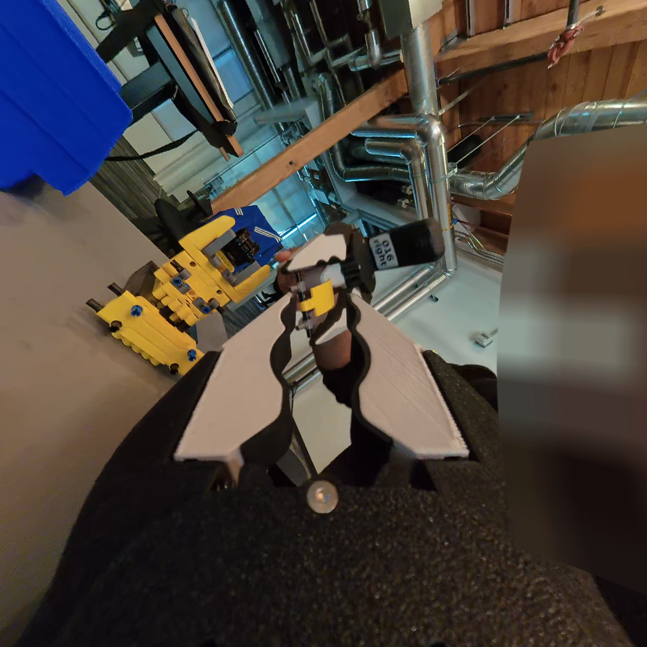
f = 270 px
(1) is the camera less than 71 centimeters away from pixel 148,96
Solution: no
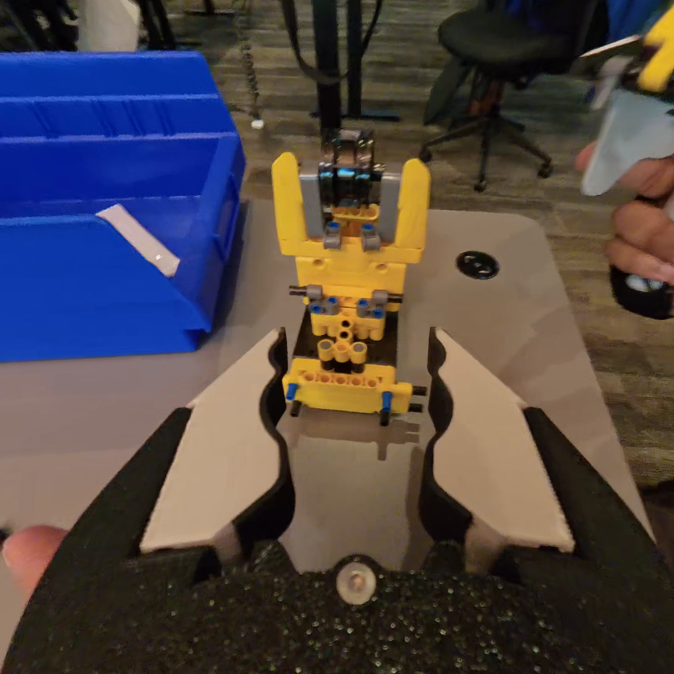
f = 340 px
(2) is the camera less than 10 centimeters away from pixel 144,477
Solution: yes
